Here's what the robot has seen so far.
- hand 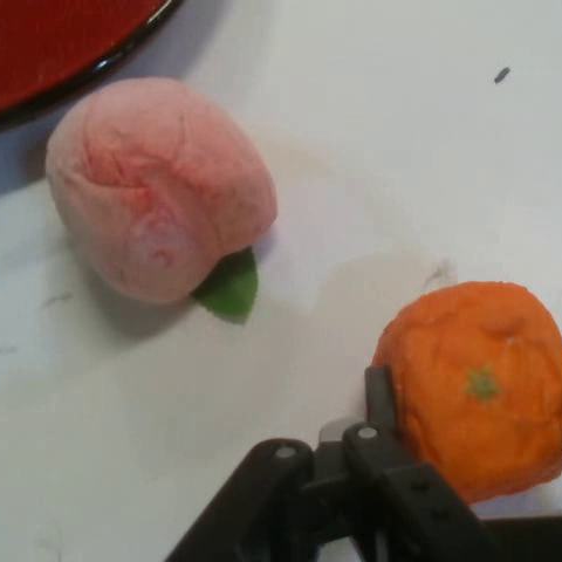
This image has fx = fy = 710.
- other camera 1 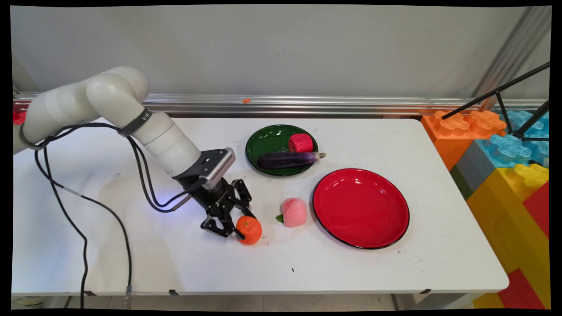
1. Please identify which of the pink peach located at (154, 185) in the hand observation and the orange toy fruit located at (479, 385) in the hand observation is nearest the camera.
orange toy fruit
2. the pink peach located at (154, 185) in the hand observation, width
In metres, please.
0.062
